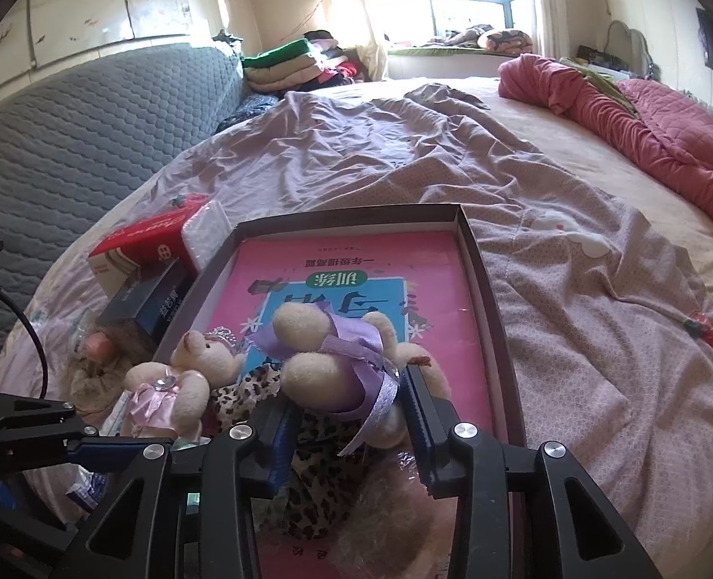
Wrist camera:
Where along the depth axis is the point at x=516, y=362, counting from the camera? Reply in plain English.
Around 167 mm.

Where along the depth axis is the purple-dressed teddy bear located at x=333, y=353, counting from the camera? Reply in plain English.
Around 101 mm.

Where along the depth axis is the point at x=269, y=451, counting from the camera? Reply in plain English.
Around 71 mm.

Where along the depth axis is the point at x=444, y=246, counting from the camera? Reply in plain English.
Around 257 mm.

Where along the depth axis is the point at x=349, y=123, counting from the camera? Reply in plain English.
Around 669 mm.

